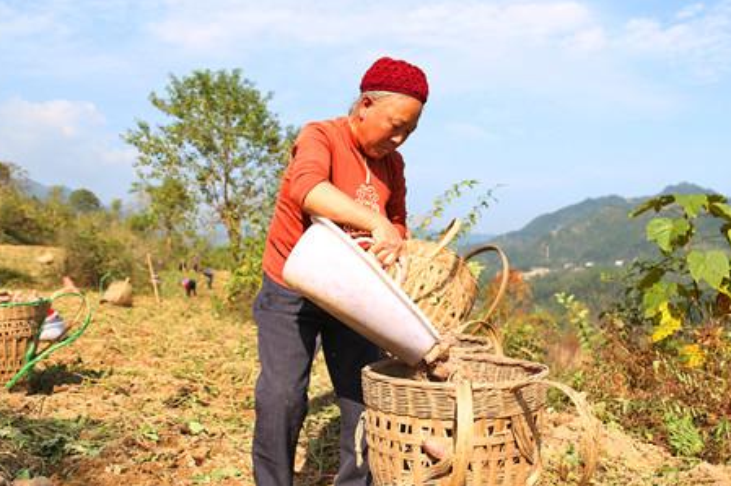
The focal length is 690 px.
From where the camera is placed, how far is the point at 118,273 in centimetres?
1118

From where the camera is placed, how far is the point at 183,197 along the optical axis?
12.6 metres

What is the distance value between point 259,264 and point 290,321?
5463mm

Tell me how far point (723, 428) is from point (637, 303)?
1095 mm

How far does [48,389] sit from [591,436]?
338cm

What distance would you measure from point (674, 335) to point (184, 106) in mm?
10417

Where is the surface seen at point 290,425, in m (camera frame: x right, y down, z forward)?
(-0.25, 0.62, 2.37)

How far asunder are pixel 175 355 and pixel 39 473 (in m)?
2.94

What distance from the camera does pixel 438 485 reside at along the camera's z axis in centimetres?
202

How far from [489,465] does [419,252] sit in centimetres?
77

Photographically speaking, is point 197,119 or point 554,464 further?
point 197,119

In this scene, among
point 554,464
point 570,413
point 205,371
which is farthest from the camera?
point 205,371

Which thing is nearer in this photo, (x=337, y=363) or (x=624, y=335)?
(x=337, y=363)

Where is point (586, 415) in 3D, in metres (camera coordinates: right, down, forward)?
(0.65, 0.51, 1.98)

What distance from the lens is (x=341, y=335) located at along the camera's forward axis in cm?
249

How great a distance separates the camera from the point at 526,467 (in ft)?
6.95

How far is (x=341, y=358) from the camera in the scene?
2512mm

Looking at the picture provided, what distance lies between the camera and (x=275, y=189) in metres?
11.7

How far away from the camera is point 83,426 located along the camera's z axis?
10.6ft

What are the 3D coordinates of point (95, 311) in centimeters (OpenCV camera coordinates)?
(-294, 75, 778)

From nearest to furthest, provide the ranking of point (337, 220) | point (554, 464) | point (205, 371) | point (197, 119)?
point (337, 220)
point (554, 464)
point (205, 371)
point (197, 119)

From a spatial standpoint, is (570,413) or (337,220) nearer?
(337,220)

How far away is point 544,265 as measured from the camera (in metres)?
77.5
